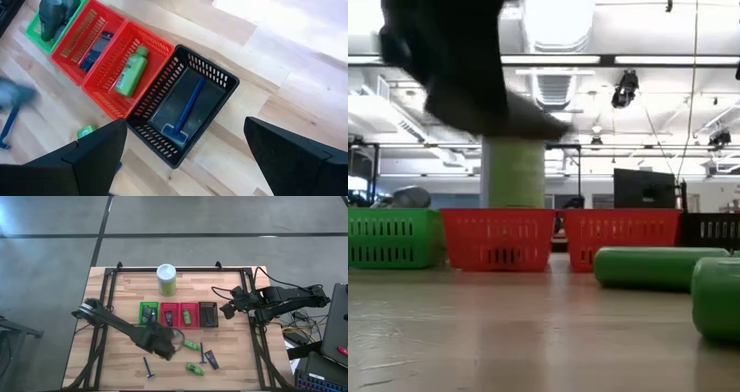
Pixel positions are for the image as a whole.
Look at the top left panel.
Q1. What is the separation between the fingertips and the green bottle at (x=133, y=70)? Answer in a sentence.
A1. The straight-line distance between the gripper tips and the green bottle at (x=133, y=70) is 24.3 cm.

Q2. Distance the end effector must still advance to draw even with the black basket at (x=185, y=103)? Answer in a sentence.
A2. Depth-wise, along the approach, the black basket at (x=185, y=103) lies in front of the fingers by 19.1 cm.

